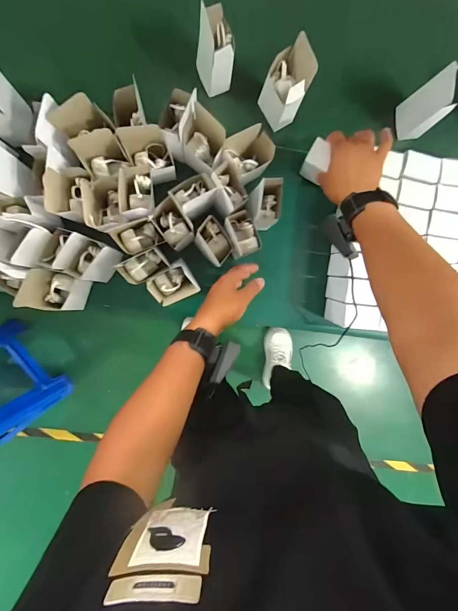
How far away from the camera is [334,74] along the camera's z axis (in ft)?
1.975

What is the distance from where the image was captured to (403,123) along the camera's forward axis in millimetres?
604

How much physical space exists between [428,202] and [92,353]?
151.4 cm

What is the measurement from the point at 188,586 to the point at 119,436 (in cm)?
19.4

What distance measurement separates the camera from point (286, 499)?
0.901 ft

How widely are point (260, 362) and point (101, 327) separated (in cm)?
79.9

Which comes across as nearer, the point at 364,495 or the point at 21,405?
the point at 364,495

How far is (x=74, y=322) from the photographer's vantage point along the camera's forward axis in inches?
57.93

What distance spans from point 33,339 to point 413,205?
1445mm

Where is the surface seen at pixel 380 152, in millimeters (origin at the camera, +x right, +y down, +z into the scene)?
(230, -232, 478)

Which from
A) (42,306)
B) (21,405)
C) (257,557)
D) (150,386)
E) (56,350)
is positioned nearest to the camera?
(257,557)

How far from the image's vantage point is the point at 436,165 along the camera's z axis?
1.796 ft

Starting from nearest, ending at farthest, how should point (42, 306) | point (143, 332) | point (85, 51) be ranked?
1. point (42, 306)
2. point (85, 51)
3. point (143, 332)

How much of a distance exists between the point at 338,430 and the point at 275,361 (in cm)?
73.3

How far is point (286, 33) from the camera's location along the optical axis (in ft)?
2.014

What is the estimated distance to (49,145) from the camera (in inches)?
18.00

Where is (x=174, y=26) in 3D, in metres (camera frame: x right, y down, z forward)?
(-0.109, -0.562, 0.634)

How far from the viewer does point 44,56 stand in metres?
0.533

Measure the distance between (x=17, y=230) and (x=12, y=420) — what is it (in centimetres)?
91.5

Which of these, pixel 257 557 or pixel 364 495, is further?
pixel 364 495

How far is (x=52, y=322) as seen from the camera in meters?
1.399

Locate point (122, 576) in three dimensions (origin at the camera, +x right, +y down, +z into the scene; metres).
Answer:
(-0.072, 0.183, 0.213)

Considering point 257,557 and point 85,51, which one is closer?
point 257,557
